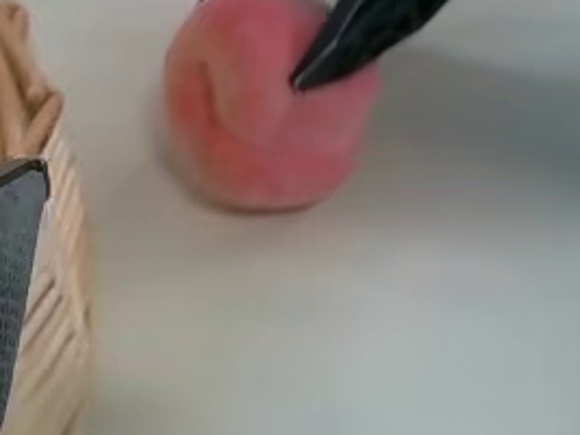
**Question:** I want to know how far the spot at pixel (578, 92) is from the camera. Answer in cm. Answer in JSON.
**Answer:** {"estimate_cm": 31.3}

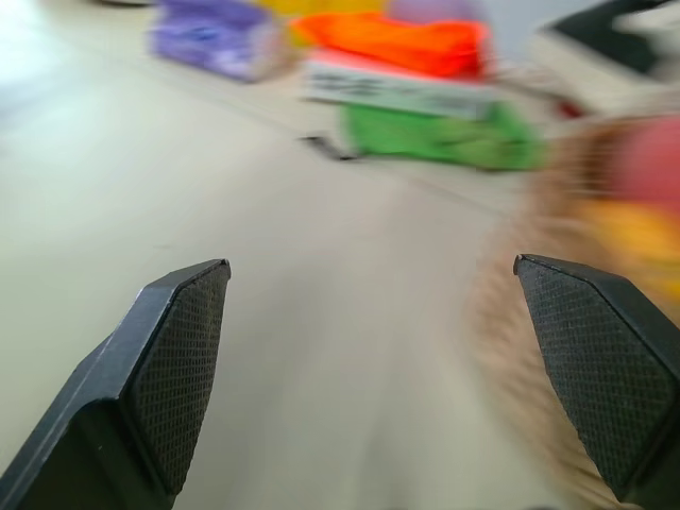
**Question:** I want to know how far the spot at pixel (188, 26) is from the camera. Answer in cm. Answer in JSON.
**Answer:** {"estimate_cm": 42.4}

